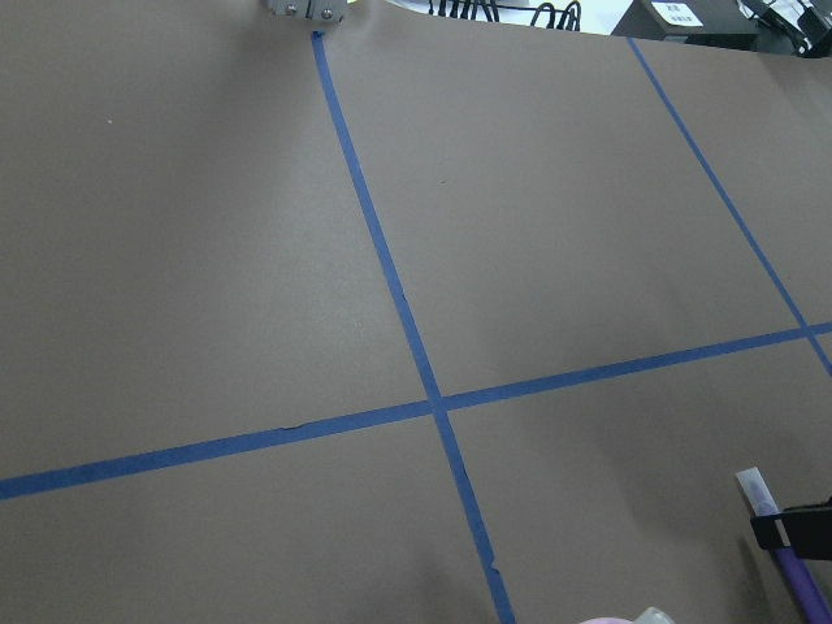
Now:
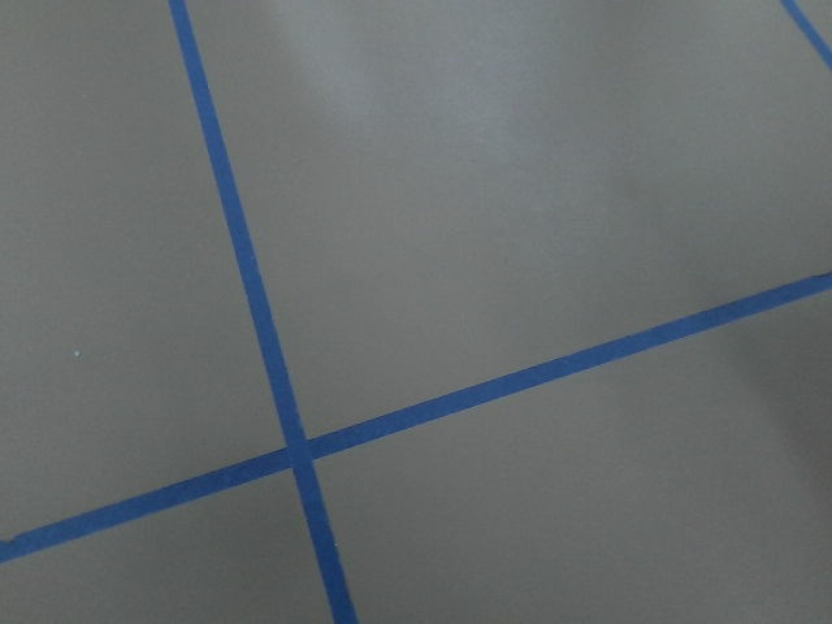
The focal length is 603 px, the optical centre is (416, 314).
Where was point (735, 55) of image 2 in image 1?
[282, 219]
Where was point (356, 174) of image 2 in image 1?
out of view
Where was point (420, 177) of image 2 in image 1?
out of view
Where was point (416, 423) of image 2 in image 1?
out of view
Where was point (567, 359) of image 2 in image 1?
out of view
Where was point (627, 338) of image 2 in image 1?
[50, 474]
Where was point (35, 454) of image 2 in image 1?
out of view
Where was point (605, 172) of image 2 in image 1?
[102, 304]
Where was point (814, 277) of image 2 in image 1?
[277, 431]
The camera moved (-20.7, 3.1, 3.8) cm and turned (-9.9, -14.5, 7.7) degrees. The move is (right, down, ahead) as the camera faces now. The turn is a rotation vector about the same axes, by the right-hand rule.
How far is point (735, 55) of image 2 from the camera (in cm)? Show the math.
Same point in image 1: (282, 219)
Lens distortion: small
Without the rotation = (282, 219) rotated by (9.9, 14.5, -7.7) degrees = (416, 121)
Parallax in x = 416 - 735 = -319 px
Pixels from centre = 416 - 416 = 0 px
Depth = (focal length × move right - pixels from centre × move ahead) / parallax = (603 × (-20.7) - 0 × 3.8) / (-319) = (-12482.1 - 0) / (-319) = -12482.1 / (-319) = 39.1 cm
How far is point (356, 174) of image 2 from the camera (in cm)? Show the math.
Same point in image 1: out of view, so can't triangulate
Depth ≈ 34.7 cm
